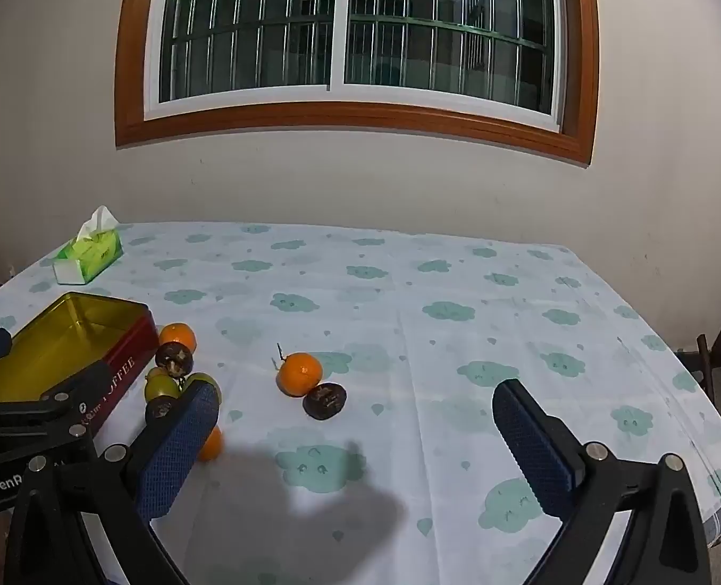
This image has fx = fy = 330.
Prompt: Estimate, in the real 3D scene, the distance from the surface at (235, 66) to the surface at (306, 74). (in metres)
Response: 0.269

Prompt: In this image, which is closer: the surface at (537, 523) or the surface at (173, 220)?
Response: surface at (537, 523)

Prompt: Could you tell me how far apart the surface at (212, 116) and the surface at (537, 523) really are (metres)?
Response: 1.068

